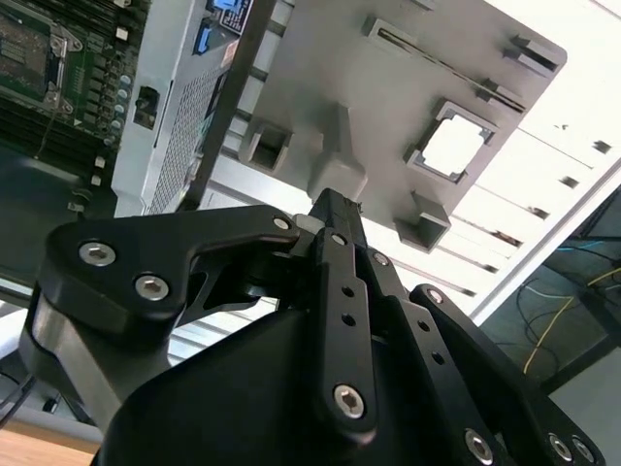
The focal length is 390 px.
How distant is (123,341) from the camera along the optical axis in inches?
2.64

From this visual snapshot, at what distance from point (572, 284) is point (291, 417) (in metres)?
1.719

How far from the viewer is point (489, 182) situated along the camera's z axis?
37.6 cm

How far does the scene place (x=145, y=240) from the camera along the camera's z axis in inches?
3.21

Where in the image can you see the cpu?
(454, 148)

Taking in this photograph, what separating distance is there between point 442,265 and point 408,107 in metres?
0.187

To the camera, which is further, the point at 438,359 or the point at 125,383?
the point at 438,359

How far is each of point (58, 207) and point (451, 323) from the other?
343 millimetres

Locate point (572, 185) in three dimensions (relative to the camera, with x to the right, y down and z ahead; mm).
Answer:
(261, -45, 376)

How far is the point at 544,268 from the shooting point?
141.3 cm

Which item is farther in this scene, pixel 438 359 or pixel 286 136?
pixel 286 136

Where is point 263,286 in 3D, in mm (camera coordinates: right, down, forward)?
(-13, 16, 109)

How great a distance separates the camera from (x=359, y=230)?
14.2 cm

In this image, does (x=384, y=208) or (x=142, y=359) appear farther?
(x=384, y=208)

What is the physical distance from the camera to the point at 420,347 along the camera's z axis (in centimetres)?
8.4

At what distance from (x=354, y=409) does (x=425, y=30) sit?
1.041ft

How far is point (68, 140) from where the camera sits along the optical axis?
348 mm

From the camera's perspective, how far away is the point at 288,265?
109 millimetres
